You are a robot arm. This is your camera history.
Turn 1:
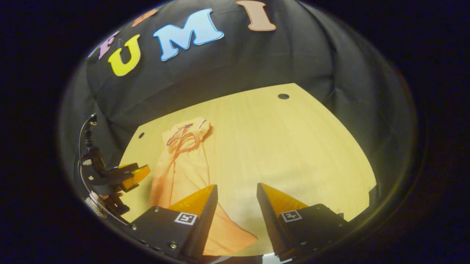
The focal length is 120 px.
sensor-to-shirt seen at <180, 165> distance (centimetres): 31.4
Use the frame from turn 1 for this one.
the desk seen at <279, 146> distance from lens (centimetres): 29.7
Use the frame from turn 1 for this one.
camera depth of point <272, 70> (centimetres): 51.1
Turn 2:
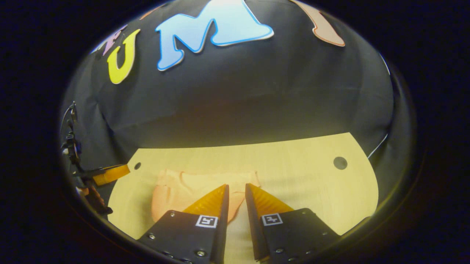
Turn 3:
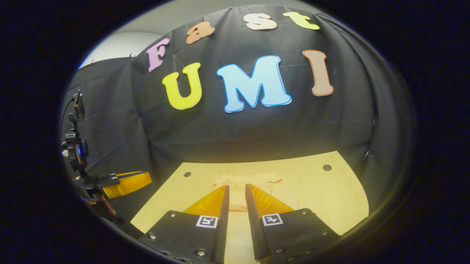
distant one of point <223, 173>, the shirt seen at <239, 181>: point <223, 173>
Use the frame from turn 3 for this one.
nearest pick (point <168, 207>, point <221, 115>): point <168, 207>
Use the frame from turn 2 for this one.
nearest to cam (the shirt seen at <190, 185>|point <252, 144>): shirt seen at <190, 185>
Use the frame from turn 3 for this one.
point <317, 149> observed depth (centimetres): 59.7
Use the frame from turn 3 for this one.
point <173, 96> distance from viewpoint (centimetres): 69.4
